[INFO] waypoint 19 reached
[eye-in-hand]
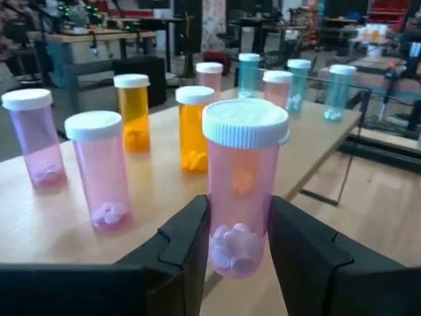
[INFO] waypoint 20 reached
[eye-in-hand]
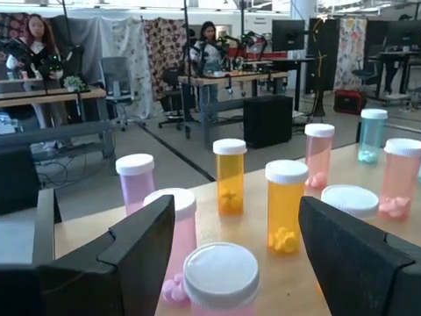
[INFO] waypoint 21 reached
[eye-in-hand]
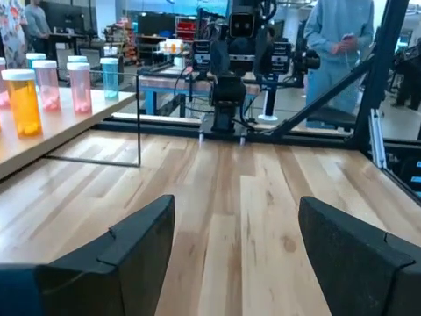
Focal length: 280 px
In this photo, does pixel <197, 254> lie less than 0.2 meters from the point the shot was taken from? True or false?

False

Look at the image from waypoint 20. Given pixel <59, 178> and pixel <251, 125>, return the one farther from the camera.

pixel <251, 125>

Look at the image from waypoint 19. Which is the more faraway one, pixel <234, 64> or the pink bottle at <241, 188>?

pixel <234, 64>

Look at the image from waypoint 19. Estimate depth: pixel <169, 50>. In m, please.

4.37

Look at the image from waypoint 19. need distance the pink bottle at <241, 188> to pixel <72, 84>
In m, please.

3.51

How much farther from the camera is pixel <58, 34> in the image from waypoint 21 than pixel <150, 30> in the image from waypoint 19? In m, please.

1.06

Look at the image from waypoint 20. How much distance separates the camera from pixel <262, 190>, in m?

0.28

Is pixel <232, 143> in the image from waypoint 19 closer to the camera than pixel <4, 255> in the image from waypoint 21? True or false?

True

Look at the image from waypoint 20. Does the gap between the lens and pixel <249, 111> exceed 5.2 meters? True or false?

False

